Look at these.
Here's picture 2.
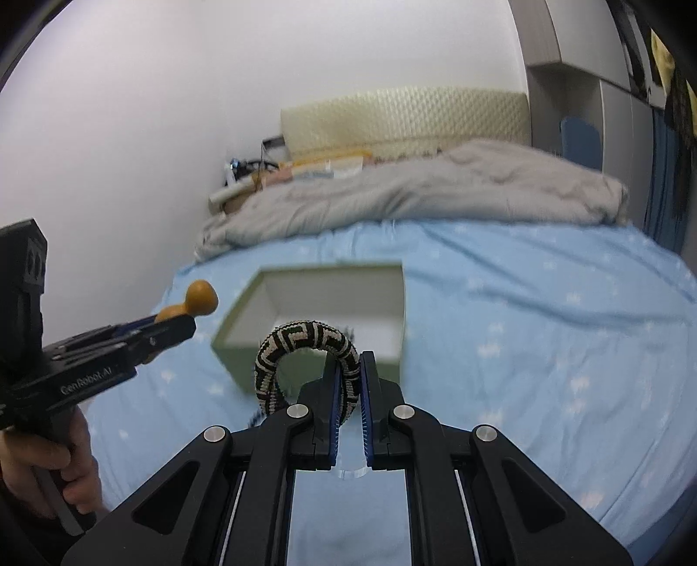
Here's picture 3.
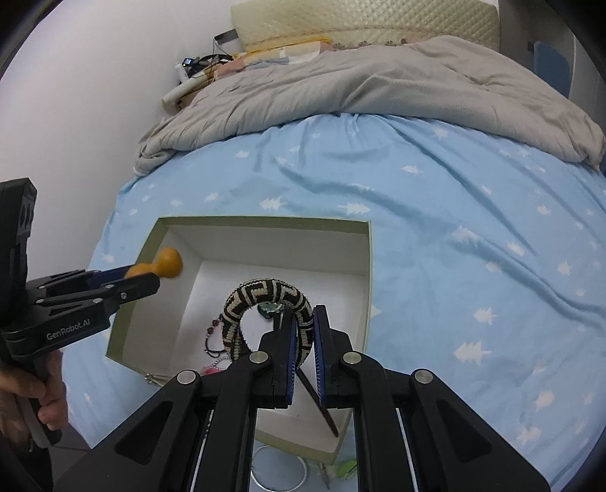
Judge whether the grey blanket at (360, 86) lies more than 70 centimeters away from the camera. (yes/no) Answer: no
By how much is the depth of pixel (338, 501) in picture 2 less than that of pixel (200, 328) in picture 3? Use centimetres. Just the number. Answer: 5.5
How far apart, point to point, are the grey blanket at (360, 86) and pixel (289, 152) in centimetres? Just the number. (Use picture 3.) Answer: 23.5
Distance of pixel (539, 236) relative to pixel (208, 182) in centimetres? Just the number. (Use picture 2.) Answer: 178.3
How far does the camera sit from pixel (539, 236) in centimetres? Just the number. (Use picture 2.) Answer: 58.0
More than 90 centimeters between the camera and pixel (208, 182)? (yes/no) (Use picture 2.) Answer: yes
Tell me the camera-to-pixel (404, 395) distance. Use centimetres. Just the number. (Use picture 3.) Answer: 6.0
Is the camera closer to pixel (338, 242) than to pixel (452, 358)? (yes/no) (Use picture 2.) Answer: no
